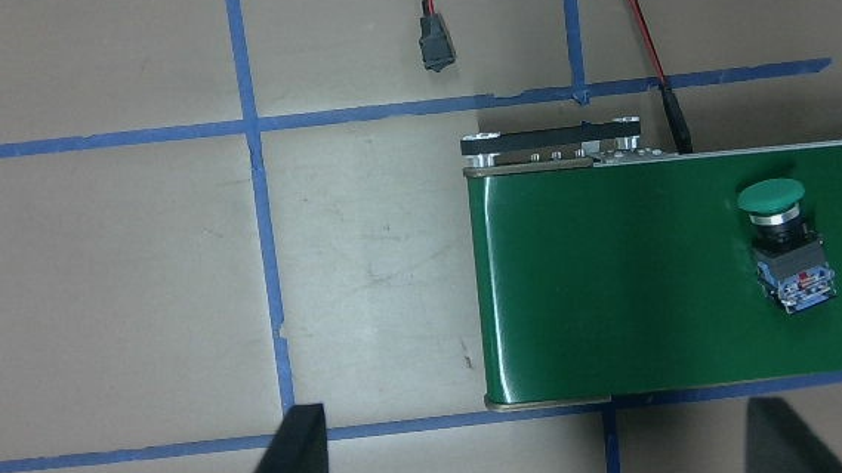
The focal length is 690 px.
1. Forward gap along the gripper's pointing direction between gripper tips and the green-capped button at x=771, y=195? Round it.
around 11 in
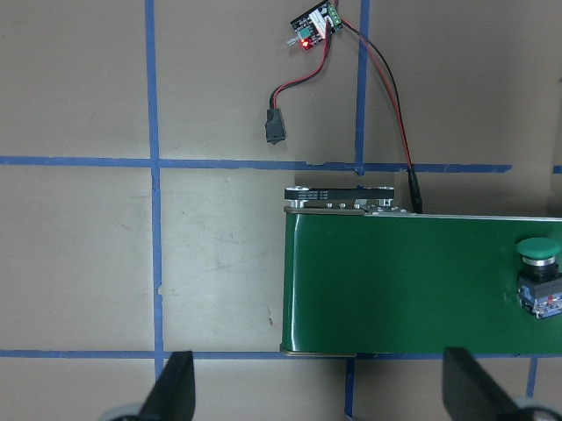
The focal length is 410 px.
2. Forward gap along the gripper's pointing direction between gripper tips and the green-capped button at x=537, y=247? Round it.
around 10 in
